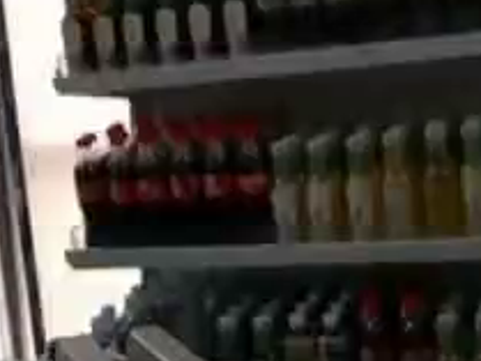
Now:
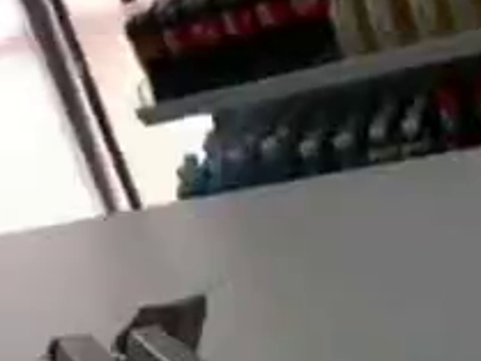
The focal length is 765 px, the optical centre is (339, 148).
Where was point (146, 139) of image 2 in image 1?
[68, 282]
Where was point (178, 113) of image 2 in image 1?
[107, 263]
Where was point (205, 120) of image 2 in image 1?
[133, 275]
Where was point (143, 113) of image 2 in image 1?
[72, 256]
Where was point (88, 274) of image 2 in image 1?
out of view
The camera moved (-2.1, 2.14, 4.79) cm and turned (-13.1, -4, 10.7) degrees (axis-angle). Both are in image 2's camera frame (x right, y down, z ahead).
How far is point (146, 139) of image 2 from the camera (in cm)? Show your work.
Same point in image 1: (68, 282)
Lens distortion: small
Corrected for the turn = (68, 282) rotated by (13.1, 4, -10.7) degrees = (144, 147)
Shift in y = 147 − 139 = 8 px, too small to triangulate
Depth by eye ≈ 240.6 cm
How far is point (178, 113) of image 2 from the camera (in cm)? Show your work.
Same point in image 1: (107, 263)
Lens distortion: small
Corrected for the turn = (107, 263) rotated by (13.1, 4, -10.7) degrees = (175, 122)
Shift in y = 122 − 113 = 9 px, too small to triangulate
Depth by eye ≈ 155.2 cm
